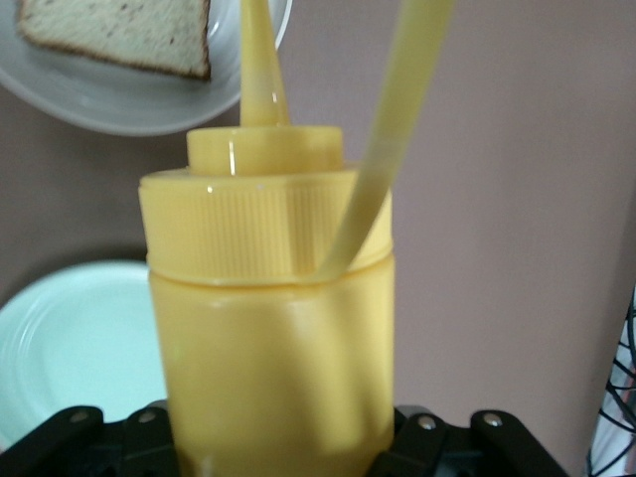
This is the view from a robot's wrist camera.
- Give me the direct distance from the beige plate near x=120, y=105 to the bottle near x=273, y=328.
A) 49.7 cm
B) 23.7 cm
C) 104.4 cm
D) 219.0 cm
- B) 23.7 cm
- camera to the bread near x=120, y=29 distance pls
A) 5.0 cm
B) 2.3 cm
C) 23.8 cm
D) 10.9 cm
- C) 23.8 cm
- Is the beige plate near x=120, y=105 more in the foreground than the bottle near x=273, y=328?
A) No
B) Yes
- A) No
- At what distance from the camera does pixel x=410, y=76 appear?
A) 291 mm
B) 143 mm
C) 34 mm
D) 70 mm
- A) 291 mm
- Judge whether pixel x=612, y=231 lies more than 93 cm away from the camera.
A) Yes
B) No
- B) No
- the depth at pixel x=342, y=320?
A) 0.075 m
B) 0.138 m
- A) 0.075 m
